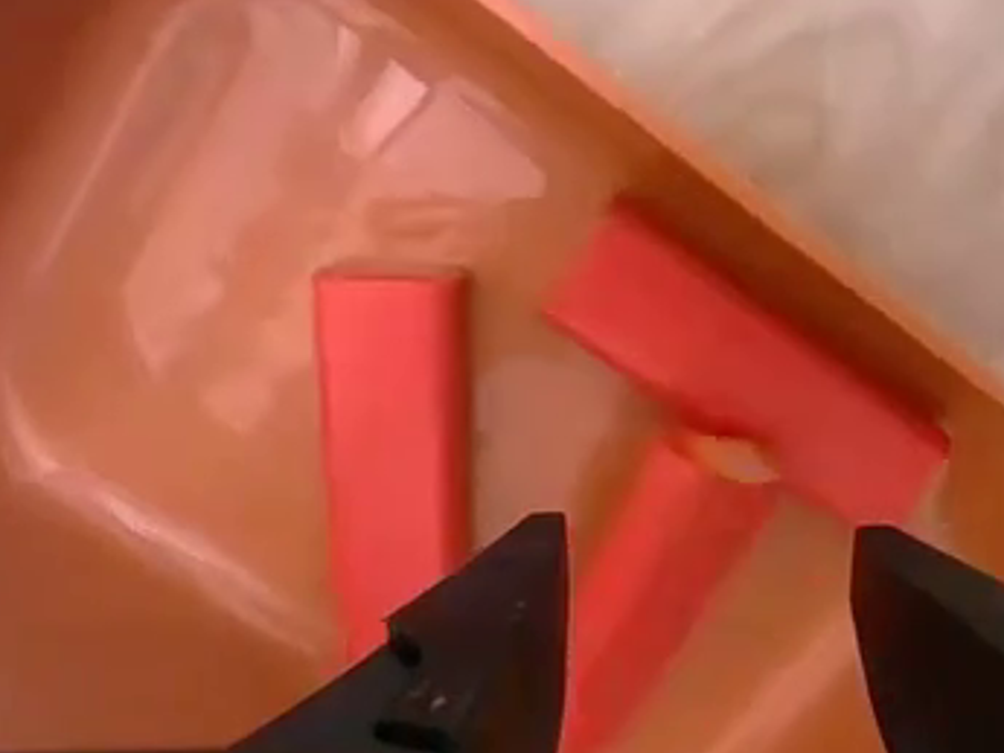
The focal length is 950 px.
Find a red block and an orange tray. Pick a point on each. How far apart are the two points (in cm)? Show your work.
Red block: at (385, 315), depth ≈ 15.7 cm
Orange tray: at (167, 91), depth ≈ 15.9 cm
Offset across the image ≈ 5.4 cm
Depth offset = 15.9 - 15.7 = 0.2 cm
Distance = √(offset across the image² + depth offset²) = √(5.4² + 0.2²) = 5.4 cm
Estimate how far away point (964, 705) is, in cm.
8.0
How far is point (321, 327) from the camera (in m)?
0.159
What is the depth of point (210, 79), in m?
0.159
